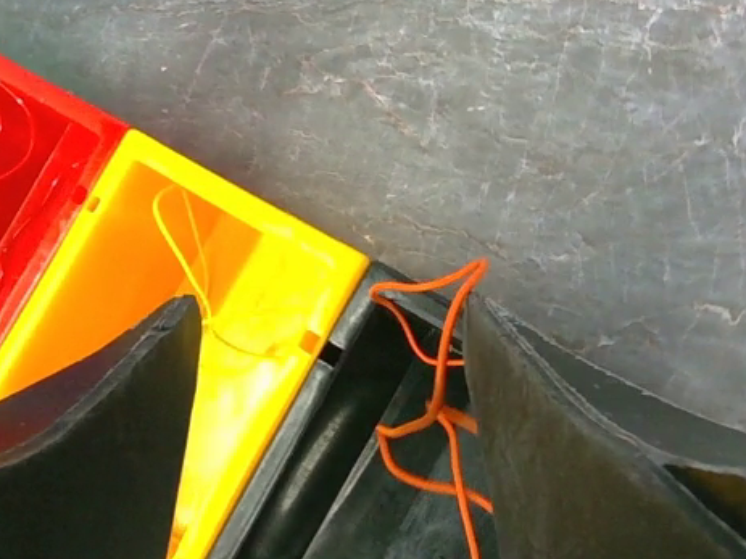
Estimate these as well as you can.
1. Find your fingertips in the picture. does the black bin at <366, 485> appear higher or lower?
lower
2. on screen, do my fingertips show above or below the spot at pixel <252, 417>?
above
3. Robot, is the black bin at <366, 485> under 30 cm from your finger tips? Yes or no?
yes
